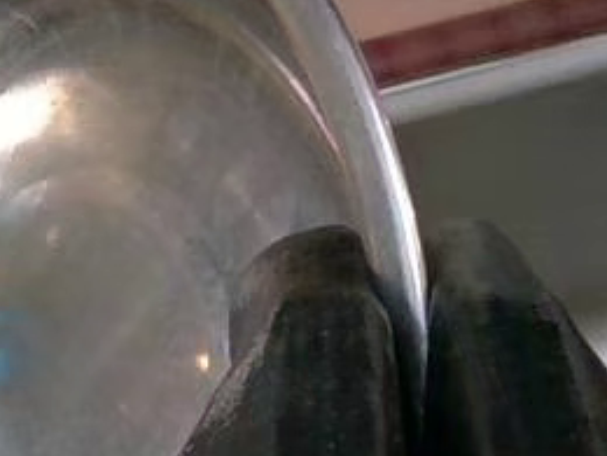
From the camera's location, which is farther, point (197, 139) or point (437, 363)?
point (197, 139)

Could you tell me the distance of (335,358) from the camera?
0.071m

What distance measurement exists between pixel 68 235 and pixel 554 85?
18.1 cm

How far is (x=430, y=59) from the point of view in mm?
304

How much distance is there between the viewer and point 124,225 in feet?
0.501

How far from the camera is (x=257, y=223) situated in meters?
0.131

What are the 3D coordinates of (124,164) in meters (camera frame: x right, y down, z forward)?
(-0.029, -0.010, 0.153)

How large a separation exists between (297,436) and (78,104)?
0.107 meters

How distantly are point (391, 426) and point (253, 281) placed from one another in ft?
0.096

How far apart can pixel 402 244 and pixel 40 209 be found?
10.2 cm

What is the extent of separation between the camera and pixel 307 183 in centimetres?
12.3

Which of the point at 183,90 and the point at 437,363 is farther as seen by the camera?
the point at 183,90

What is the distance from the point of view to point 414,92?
0.976 feet

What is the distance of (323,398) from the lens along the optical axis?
0.067 m

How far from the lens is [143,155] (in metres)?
0.150

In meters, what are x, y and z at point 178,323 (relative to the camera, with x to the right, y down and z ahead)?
(-0.019, 0.015, 0.143)

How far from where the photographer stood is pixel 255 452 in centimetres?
6.4

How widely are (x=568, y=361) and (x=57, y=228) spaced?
114 mm

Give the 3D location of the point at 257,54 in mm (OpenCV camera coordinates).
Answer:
(-6, -23, 126)

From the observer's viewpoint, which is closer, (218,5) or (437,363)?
(437,363)
